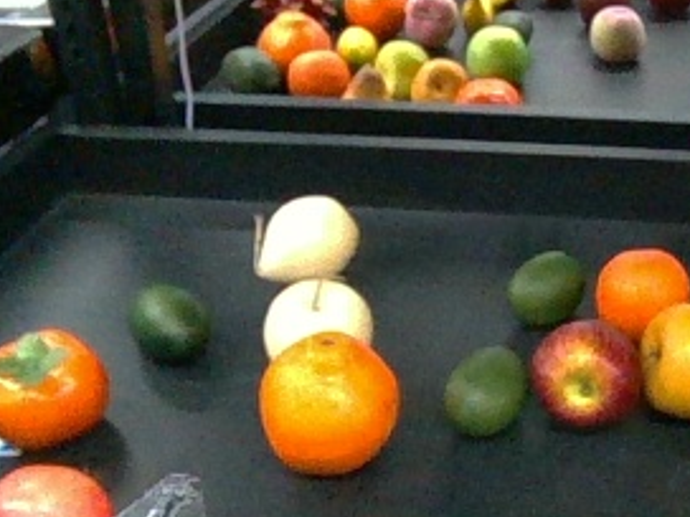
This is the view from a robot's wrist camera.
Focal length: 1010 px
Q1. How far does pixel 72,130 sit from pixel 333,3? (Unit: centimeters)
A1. 68.3

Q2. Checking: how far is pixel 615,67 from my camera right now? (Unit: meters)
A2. 1.428

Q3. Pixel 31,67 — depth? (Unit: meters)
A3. 1.217

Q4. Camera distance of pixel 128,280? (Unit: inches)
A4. 39.0

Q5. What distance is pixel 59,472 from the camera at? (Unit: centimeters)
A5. 65.2

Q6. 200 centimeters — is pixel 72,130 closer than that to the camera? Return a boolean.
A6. True

